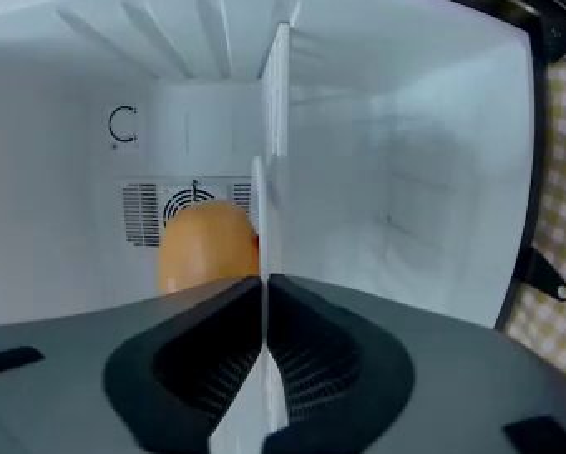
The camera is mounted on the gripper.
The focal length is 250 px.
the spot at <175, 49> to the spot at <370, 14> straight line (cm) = 14.3
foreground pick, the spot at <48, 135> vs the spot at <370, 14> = spot at <370, 14>
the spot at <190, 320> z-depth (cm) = 7.8
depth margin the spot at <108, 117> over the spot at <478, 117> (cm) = 9.4
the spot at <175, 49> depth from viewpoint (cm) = 14.6
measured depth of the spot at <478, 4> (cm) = 9.1
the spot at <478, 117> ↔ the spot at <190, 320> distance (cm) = 23.6
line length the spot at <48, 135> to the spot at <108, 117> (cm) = 9.3
